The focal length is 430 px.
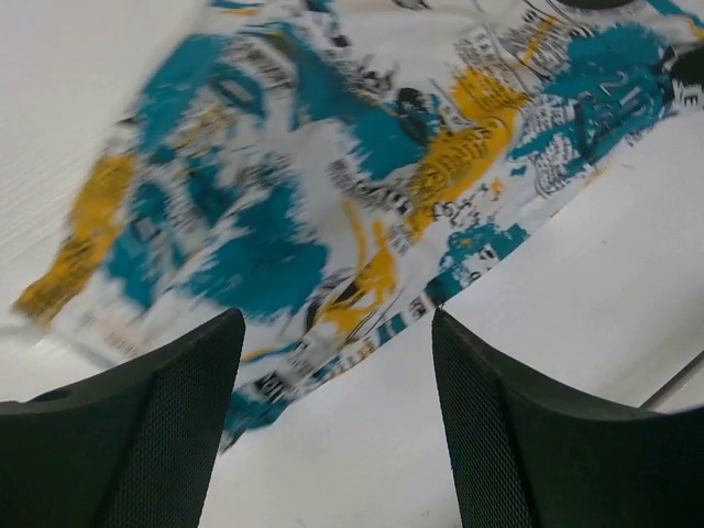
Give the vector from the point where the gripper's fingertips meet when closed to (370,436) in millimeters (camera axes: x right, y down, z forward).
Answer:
(22, 128, 223)

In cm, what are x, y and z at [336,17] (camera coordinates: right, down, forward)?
(-1.1, -17.3, 29.6)

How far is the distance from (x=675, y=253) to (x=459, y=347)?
452mm

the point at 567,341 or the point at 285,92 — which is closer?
the point at 285,92

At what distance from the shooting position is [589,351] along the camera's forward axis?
0.429 m

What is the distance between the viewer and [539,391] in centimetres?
8.0

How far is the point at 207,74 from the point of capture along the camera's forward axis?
279mm

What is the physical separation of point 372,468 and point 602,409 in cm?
34.9

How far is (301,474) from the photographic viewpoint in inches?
14.16

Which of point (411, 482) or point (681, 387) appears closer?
point (411, 482)

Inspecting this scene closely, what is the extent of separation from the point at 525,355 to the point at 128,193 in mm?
359

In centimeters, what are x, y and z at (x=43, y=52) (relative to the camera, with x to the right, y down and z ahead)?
(-18.3, -12.8, 25.4)

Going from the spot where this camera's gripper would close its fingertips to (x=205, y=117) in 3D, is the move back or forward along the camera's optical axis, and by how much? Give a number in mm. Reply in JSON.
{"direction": "forward", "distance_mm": 134}

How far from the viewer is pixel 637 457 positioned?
4.6 centimetres

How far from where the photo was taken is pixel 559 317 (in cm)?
40.9

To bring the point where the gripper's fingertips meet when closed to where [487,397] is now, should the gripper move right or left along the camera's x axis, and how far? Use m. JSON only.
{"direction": "right", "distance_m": 0.033}

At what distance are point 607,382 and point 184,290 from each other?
422 millimetres

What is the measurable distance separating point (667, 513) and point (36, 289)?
0.331 meters

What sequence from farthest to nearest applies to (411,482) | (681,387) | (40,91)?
1. (681,387)
2. (411,482)
3. (40,91)

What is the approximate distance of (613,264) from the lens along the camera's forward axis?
41.6 centimetres

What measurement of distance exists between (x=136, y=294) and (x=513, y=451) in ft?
0.927

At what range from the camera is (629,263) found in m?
0.422

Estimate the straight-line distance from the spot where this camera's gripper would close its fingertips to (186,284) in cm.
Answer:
18.7

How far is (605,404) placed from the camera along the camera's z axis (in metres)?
0.072

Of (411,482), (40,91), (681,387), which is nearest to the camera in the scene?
(40,91)

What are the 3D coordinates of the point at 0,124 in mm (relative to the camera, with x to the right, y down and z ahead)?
(-209, -85, 254)

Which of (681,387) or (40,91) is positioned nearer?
(40,91)
